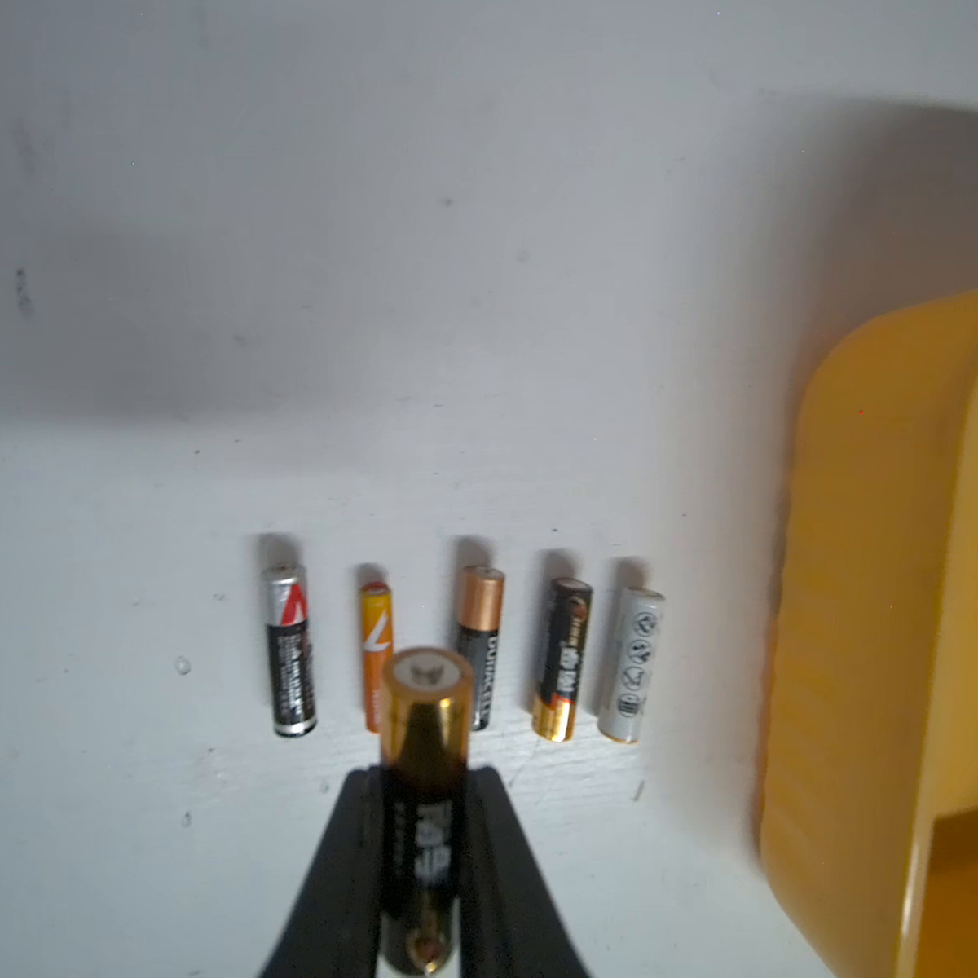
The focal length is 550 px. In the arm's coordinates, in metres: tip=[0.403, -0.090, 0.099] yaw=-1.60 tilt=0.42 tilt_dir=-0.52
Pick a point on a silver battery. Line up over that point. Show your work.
Silver battery: pixel (636, 633)
Where the gripper would land: (426, 790)
Error right in the picture ~ 0.086 m
Error up in the picture ~ -0.006 m, after correcting for the viewing angle (in raw pixels, the point is above the landing spot)
Picture right, in the arm's axes = (cos(yaw), sin(yaw)) = (cos(-1.60), sin(-1.60)) = (-0.029, -1.000)
Picture up, in the arm's axes = (-sin(yaw), cos(yaw)) = (1.000, -0.029)
Move = error right * picture right + error up * picture up = 0.086 * (-0.029, -1.000) + (-0.006) * (1.000, -0.029) = (-0.008, -0.086) m
Target = tip + move = (0.403, -0.090) + (-0.008, -0.086) = (0.395, -0.176) m
Length of the move = sqrt((-0.008)**2 + (-0.086)**2) = 0.086 m
Already lined up (within 0.02 m)? 0.086 >= 0.02, so no
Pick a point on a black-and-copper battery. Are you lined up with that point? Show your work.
Black-and-copper battery: pixel (555, 707)
Where the gripper would land: (426, 790)
Error right in the picture ~ 0.059 m
Error up in the picture ~ -0.028 m, after correcting for the viewing angle (in raw pixels, the point is above the landing spot)
Picture right, in the arm's axes = (cos(yaw), sin(yaw)) = (cos(-1.60), sin(-1.60)) = (-0.029, -1.000)
Picture up, in the arm's axes = (-sin(yaw), cos(yaw)) = (1.000, -0.029)
Move = error right * picture right + error up * picture up = 0.059 * (-0.029, -1.000) + (-0.028) * (1.000, -0.029) = (-0.030, -0.058) m
Target = tip + move = (0.403, -0.090) + (-0.030, -0.058) = (0.373, -0.148) m
Length of the move = sqrt((-0.030)**2 + (-0.058)**2) = 0.065 m
Lined up (within 0.02 m)? 0.065 >= 0.02, so no
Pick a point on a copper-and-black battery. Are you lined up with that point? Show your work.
Copper-and-black battery: pixel (425, 728)
Where the gripper would land: (426, 790)
Error right in the picture ~ -0.004 m
Error up in the picture ~ 0.019 m
Picture right, in the arm's axes = (cos(yaw), sin(yaw)) = (cos(-1.60), sin(-1.60)) = (-0.029, -1.000)
Picture up, in the arm's axes = (-sin(yaw), cos(yaw)) = (1.000, -0.029)
Move = error right * picture right + error up * picture up = -0.004 * (-0.029, -1.000) + 0.019 * (1.000, -0.029) = (0.019, 0.003) m
Target = tip + move = (0.403, -0.090) + (0.019, 0.003) = (0.422, -0.087) m
Length of the move = sqrt(0.019**2 + 0.003**2) = 0.019 m
Lined up (within 0.02 m)? 0.019 < 0.02, so yes
